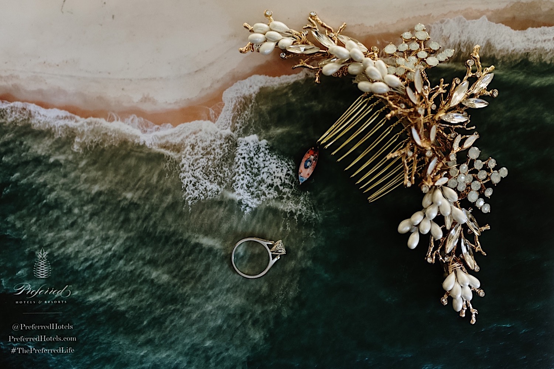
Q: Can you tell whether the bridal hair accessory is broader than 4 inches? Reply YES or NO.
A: NO
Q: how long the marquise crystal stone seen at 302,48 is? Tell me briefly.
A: 0.6 inches end to end.
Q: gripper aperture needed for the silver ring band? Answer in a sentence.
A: That'd be about 0.7 inches.
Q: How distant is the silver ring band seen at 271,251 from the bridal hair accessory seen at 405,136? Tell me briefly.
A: Looks like 3.5 inches.
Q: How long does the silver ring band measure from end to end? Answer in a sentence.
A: It measures roughly 1.1 inches.
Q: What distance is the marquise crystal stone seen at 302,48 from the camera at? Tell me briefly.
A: About 8.7 inches from the camera.
